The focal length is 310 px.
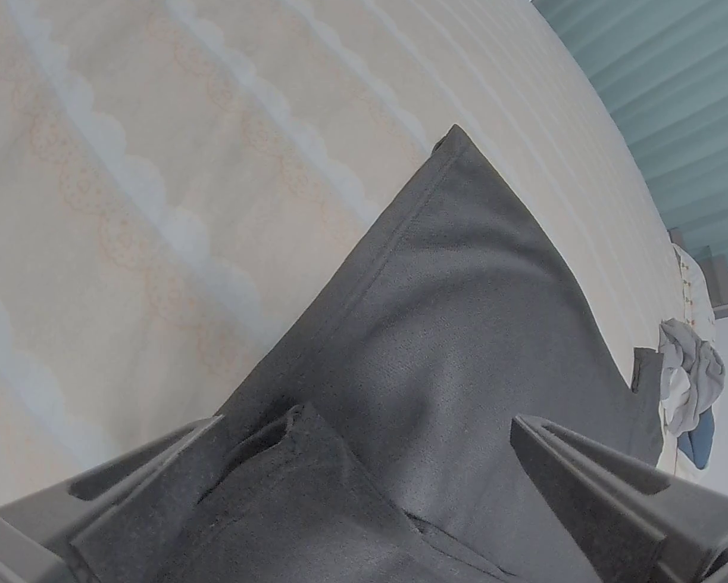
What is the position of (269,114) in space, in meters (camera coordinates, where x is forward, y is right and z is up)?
(0.135, -0.047, 0.087)

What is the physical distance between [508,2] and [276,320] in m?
0.856

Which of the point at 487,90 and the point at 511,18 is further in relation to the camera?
the point at 511,18

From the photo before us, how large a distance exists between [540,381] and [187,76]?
0.280 metres

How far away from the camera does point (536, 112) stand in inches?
12.88

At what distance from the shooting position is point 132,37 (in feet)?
0.331

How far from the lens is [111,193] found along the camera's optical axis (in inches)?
3.69

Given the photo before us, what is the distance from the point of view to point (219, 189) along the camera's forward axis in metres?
0.117

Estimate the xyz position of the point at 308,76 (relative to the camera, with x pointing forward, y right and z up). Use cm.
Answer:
(15.2, -3.2, 12.3)

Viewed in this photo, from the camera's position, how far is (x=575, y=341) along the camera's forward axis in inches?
9.30

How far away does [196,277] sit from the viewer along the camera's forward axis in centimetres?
10.7

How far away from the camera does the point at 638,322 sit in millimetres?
391

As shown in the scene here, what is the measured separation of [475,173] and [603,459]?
18.2 centimetres

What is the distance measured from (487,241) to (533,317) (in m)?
0.067

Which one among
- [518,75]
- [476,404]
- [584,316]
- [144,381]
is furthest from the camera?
[518,75]

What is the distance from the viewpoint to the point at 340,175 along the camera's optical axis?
15.0cm

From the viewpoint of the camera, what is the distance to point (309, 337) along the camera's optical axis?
0.124 meters

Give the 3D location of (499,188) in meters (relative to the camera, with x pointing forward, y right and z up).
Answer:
(0.203, 0.098, 0.073)

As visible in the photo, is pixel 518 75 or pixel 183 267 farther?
pixel 518 75

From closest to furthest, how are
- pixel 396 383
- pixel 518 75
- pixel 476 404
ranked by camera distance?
pixel 396 383
pixel 476 404
pixel 518 75

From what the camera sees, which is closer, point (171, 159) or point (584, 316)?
point (171, 159)

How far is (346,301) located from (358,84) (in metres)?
0.140

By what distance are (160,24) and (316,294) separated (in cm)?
16.7
